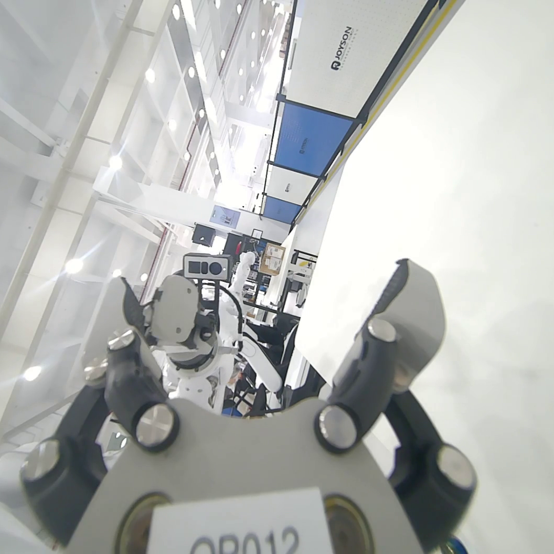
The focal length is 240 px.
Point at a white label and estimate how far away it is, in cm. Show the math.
Location: (287, 522)
Edge pixels: (151, 520), (326, 520)
Apparent size = 326 − 151 = 175 px
Actual size ≈ 3.4 cm
Distance from the camera = focal length × actual size / apparent size = 240 × 3.4 / 175 = 4.7 cm
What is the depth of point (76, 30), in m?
2.911
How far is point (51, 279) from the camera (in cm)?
307.9
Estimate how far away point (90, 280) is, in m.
3.844
